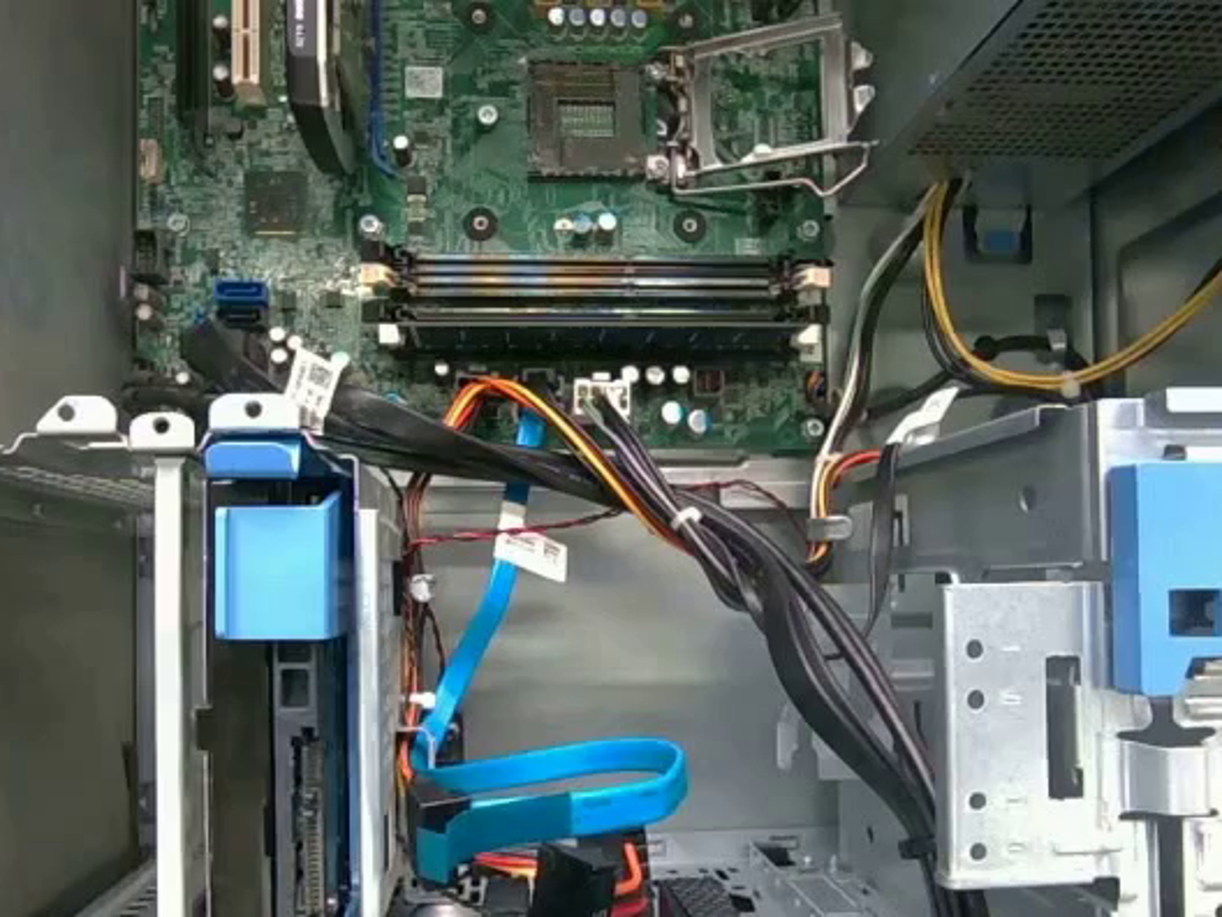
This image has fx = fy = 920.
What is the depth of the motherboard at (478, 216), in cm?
32.4
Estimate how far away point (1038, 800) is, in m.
0.18
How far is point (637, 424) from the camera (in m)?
0.32
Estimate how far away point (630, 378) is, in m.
0.31
